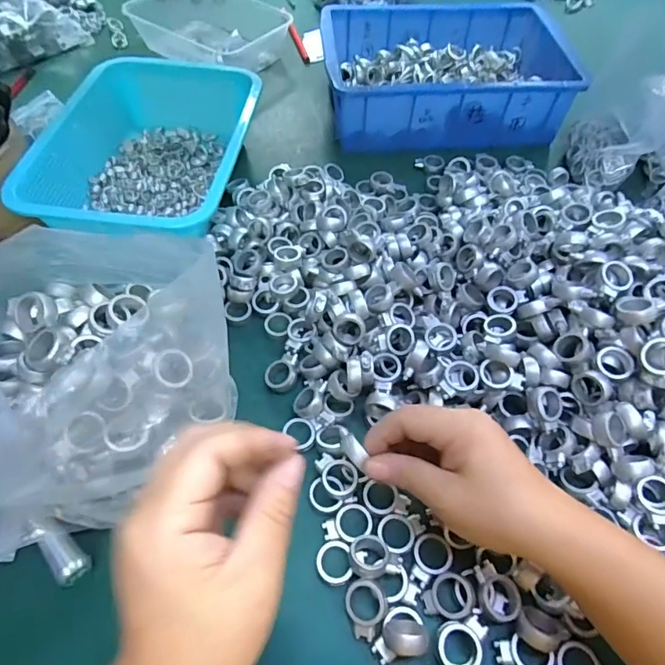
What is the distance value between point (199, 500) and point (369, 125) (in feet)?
1.586

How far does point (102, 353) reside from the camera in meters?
0.291

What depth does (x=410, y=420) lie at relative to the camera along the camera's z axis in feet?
0.915

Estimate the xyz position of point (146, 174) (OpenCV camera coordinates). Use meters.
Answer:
(-0.205, -0.174, 0.521)

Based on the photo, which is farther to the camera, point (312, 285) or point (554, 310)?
point (312, 285)

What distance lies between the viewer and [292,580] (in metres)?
0.304

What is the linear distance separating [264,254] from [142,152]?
218 millimetres

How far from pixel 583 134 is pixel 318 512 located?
53.2 centimetres

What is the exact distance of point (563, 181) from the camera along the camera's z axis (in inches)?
20.70

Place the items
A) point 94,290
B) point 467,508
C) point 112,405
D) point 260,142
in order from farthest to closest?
point 260,142
point 94,290
point 112,405
point 467,508

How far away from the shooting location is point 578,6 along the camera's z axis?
80.3cm

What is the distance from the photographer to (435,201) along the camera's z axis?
1.688 feet

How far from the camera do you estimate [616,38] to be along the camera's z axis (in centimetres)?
102.2

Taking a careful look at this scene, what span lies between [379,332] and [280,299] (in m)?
0.095

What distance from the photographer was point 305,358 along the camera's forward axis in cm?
39.7

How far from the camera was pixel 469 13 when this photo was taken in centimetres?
63.3

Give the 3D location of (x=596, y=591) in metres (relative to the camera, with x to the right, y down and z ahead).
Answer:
(0.137, 0.134, 0.245)

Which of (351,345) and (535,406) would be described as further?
(351,345)

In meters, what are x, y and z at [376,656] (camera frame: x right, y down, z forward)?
(0.027, 0.197, 0.288)

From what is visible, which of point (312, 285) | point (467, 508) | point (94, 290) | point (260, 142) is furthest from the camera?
point (260, 142)

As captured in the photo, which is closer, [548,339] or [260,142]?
[548,339]

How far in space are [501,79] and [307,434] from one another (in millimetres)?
526

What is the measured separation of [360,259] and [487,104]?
10.95 inches
